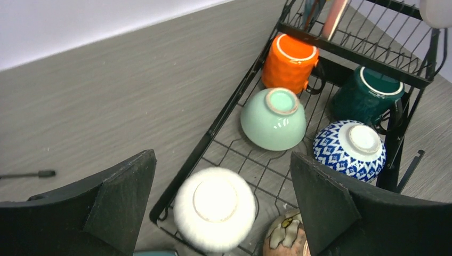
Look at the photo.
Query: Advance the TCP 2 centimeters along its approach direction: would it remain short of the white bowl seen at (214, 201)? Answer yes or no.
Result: Yes
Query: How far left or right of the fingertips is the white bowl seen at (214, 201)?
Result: 1.1 centimeters to the left
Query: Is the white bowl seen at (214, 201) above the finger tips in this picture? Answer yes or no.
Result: No
